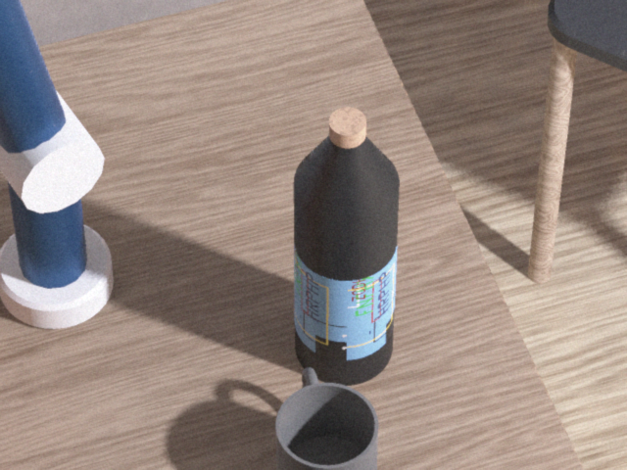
distance from camera to the mug at (326, 428)	2.33 m
distance from camera to point (342, 295)	2.27 m
distance from camera to point (51, 87)	2.22 m
distance from camera to the bottle at (345, 254)	2.23 m
distance from camera to point (371, 361)	2.36 m
distance from camera to point (362, 307)	2.29 m
farther of point (568, 253) and point (55, 118)	point (568, 253)
depth reading for point (442, 442)	2.34 m
